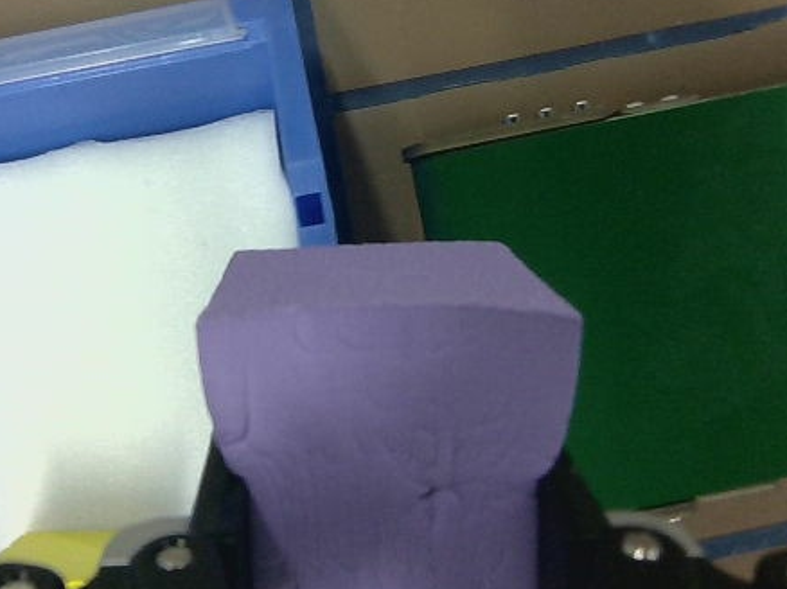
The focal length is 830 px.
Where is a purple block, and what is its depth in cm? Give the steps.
Pixel: (389, 385)
Edges: (214, 423), (566, 423)
Span in pixels = 566 − 214 = 352 px
Physical span ≈ 5.3 cm
Distance = focal length × physical span / span in pixels = 830 × 5.3 / 352 = 12.5 cm
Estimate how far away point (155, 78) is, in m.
0.35
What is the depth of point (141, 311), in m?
0.36
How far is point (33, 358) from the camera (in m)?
0.36
